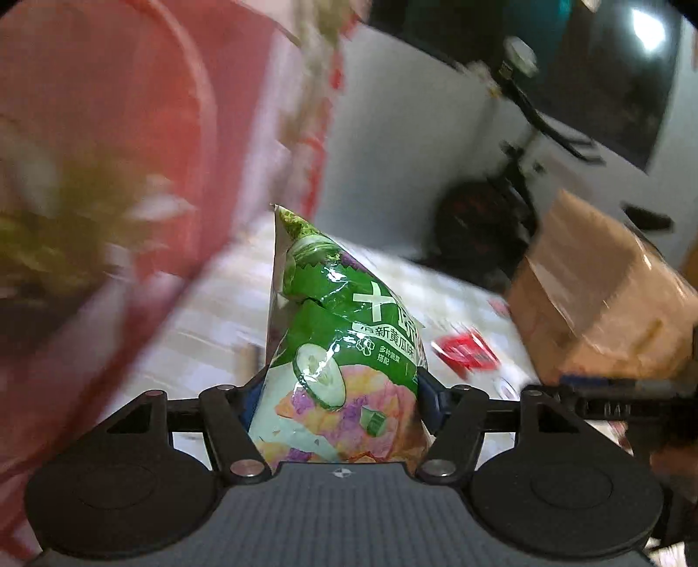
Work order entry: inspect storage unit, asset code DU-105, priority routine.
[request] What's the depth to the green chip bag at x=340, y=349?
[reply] 4.6 inches
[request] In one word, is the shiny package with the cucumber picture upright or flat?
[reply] Upright
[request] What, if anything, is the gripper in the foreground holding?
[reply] The gripper is holding a green snack bag with a cucumber slice printed on it.
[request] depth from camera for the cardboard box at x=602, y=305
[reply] 11.1 inches
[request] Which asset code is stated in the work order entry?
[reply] The asset code stated in the work order entry is DU-105.
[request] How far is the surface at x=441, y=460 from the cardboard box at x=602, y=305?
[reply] 13.6 inches
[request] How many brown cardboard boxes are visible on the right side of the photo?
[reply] One box
